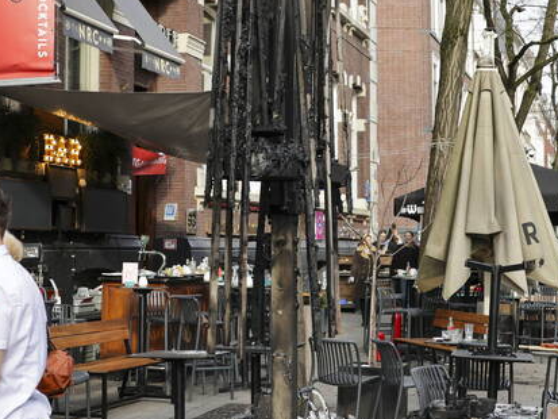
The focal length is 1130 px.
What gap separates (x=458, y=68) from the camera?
51.4 feet

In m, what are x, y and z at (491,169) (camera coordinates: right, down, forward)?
(1.75, -0.32, 9.66)

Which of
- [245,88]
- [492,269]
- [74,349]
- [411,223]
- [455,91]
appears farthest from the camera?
[411,223]

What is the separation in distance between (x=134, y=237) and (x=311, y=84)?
1255 cm

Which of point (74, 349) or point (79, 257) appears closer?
point (74, 349)

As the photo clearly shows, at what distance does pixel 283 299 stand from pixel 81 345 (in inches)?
210

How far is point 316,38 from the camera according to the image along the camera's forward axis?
6.41 metres

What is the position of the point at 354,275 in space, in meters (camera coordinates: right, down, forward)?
(1.79, 1.57, 27.19)

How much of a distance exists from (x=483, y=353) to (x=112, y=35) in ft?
25.8

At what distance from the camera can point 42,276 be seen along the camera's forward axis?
1509cm

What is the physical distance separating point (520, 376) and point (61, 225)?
7027 millimetres

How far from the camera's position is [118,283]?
1647cm

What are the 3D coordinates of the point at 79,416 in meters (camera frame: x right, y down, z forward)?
(-2.13, 2.21, 11.88)

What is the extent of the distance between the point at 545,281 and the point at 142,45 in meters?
8.30

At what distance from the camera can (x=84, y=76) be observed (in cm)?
1700

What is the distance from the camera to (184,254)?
18.9 metres

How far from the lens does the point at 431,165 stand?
15798mm

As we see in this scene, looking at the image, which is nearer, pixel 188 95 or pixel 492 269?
pixel 492 269

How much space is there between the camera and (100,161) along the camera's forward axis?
1746 cm

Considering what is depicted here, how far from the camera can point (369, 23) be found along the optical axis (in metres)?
33.4

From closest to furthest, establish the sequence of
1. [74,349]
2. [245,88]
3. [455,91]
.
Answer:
[245,88], [74,349], [455,91]

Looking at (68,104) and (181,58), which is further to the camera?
(181,58)

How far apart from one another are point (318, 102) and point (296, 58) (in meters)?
0.36
